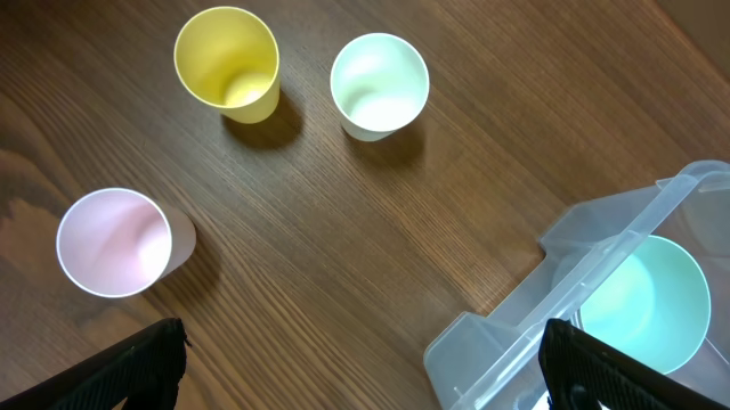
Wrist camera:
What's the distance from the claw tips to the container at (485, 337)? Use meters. 0.257 meters.
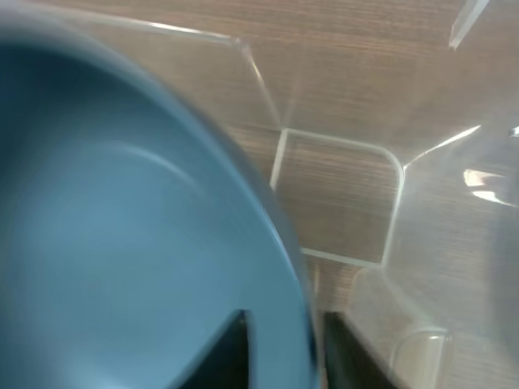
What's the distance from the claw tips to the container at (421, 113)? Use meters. 0.167 meters.
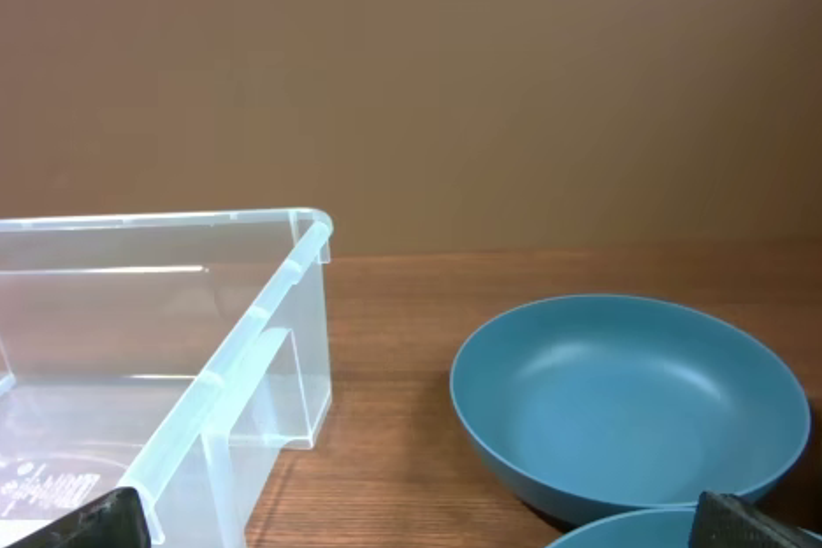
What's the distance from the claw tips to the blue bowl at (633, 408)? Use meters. 0.320 meters.
